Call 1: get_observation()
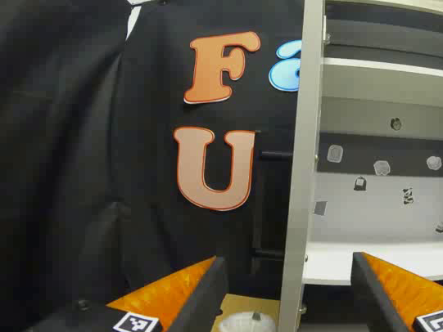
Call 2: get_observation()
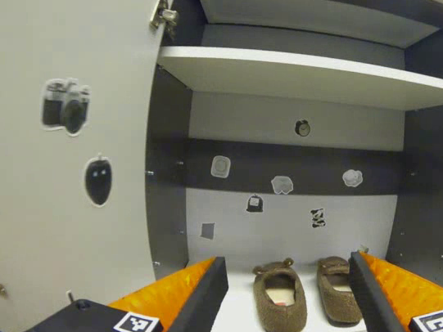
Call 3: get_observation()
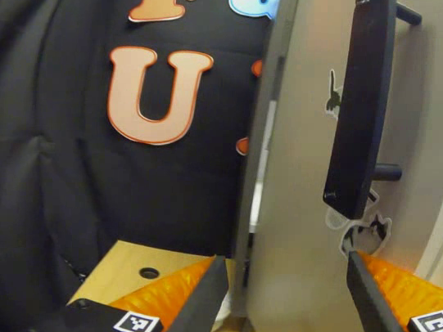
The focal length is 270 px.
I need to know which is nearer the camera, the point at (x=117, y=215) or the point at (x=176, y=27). The point at (x=176, y=27).
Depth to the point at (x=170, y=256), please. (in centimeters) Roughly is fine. Approximately 82 cm.
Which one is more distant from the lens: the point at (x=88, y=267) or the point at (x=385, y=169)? The point at (x=88, y=267).
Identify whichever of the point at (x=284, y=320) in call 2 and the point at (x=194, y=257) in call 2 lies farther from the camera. The point at (x=194, y=257) in call 2.
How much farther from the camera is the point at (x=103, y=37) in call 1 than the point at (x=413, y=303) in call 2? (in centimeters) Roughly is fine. 89 cm.
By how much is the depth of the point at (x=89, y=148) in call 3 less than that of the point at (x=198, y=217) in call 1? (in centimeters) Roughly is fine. 18 cm.
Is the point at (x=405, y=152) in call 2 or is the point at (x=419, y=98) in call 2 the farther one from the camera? The point at (x=405, y=152) in call 2.
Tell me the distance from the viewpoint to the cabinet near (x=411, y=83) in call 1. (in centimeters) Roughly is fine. Approximately 43 cm.
